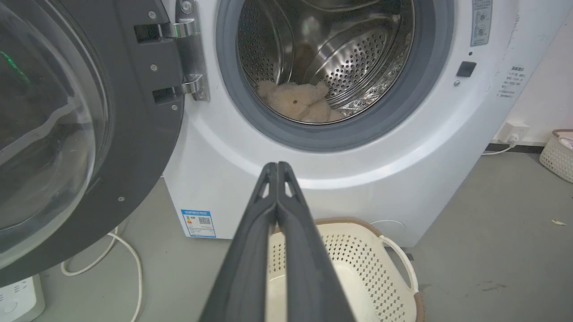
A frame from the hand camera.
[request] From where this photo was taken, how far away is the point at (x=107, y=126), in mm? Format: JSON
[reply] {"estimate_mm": 261}
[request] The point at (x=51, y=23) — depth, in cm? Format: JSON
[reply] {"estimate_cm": 18.6}
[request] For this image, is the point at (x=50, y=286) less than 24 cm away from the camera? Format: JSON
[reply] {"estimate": false}
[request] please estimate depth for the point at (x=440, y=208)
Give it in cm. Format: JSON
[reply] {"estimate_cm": 47.8}
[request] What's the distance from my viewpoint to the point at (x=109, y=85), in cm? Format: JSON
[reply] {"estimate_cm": 24.2}
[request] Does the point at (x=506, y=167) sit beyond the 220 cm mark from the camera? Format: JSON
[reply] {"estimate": false}
